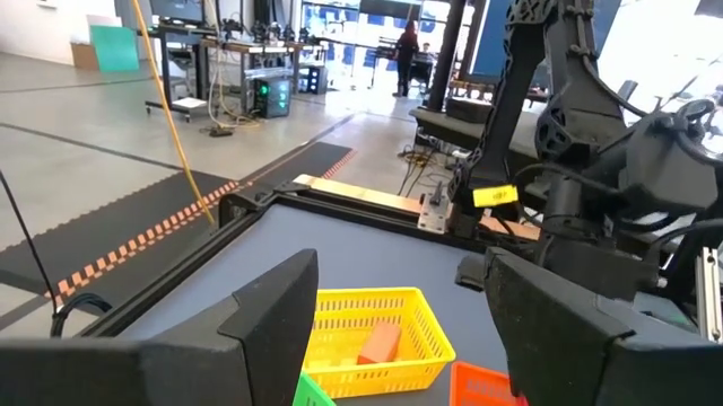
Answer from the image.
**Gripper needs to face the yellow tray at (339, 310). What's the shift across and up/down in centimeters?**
I'd say 4 centimeters to the left and 21 centimeters down.

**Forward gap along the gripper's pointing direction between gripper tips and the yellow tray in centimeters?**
Roughly 27 centimeters.

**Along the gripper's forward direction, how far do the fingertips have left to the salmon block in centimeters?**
23 centimeters in the pointing direction.

